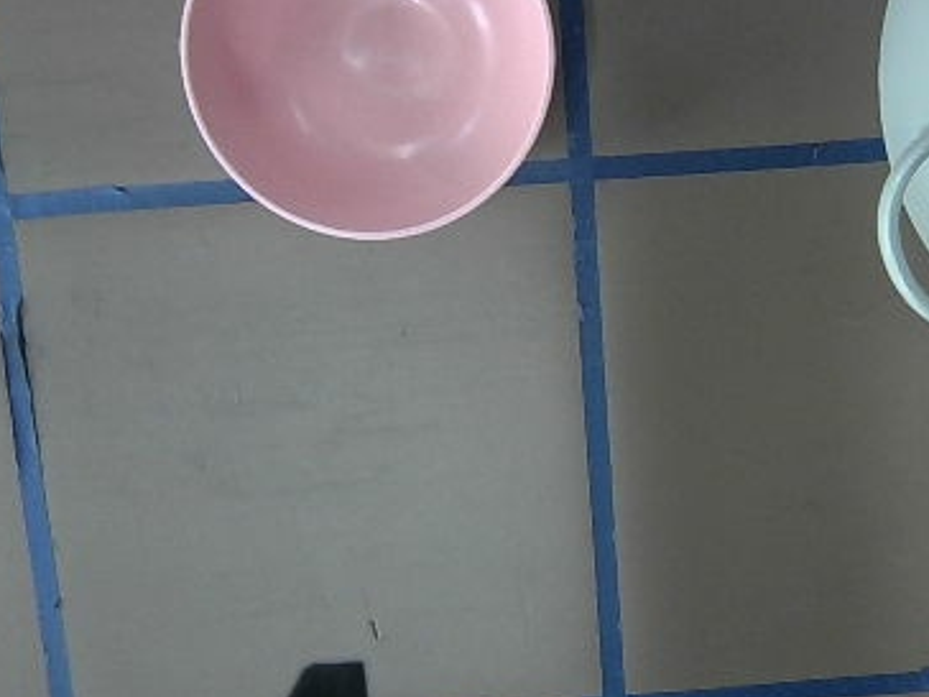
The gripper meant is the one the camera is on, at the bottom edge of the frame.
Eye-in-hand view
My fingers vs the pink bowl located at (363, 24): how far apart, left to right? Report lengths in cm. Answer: 11.8 centimeters left.
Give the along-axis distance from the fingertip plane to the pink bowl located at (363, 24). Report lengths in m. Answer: 0.322 meters.
